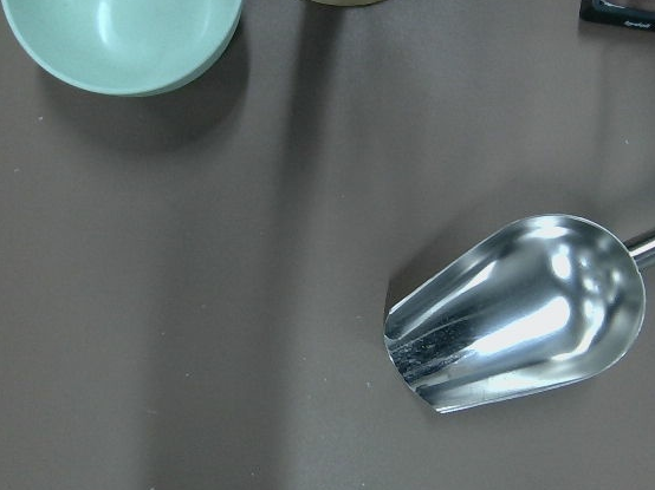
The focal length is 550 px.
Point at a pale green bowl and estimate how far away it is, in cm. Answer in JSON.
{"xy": [123, 13], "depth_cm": 35.0}
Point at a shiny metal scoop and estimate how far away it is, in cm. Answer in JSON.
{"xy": [518, 309], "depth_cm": 32.9}
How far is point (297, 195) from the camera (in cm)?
35.2
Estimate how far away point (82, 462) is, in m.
0.349
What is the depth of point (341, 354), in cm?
35.0
